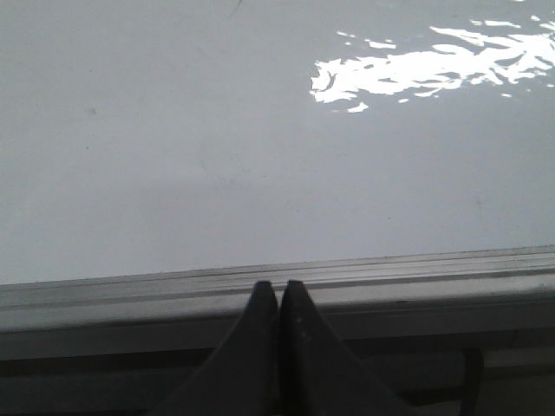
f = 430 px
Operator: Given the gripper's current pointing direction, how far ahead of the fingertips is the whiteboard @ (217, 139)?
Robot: 98 mm
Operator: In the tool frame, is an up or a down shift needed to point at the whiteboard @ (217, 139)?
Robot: Up
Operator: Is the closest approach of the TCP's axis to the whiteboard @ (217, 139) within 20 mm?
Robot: No
